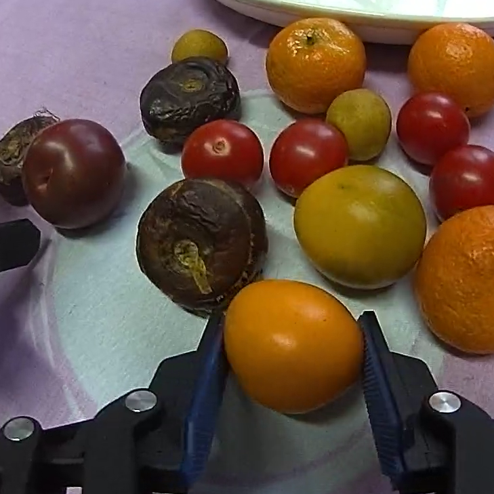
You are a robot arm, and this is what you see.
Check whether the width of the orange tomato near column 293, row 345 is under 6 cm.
Yes.
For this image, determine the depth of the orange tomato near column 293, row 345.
9.5 cm.
